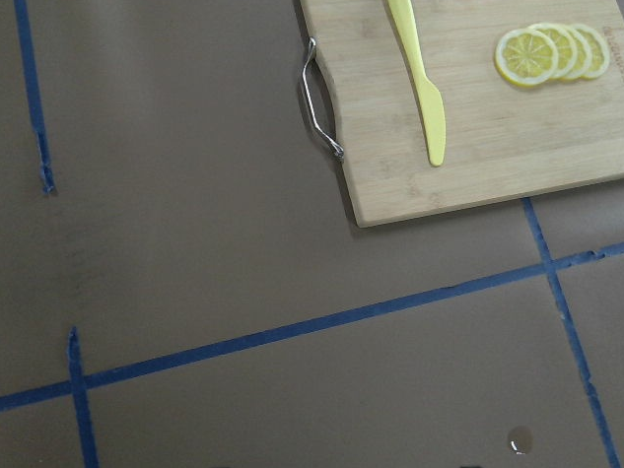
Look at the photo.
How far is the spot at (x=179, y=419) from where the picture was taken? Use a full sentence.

The spot at (x=179, y=419) appears at a camera distance of 34 centimeters.

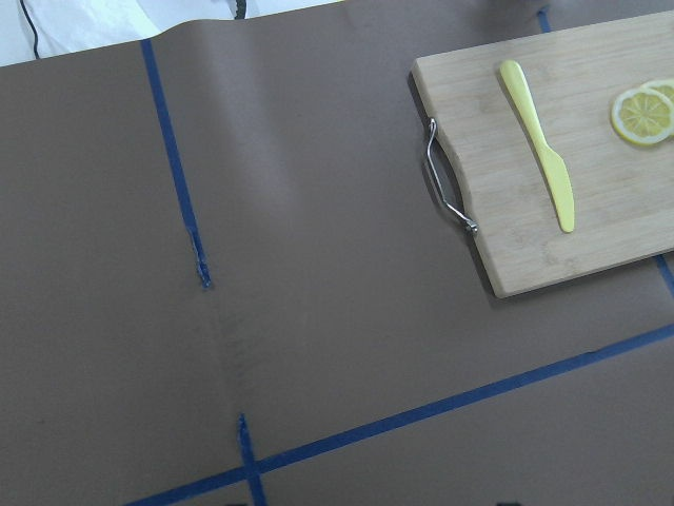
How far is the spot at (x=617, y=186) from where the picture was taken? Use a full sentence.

The spot at (x=617, y=186) appears at a camera distance of 45 centimeters.

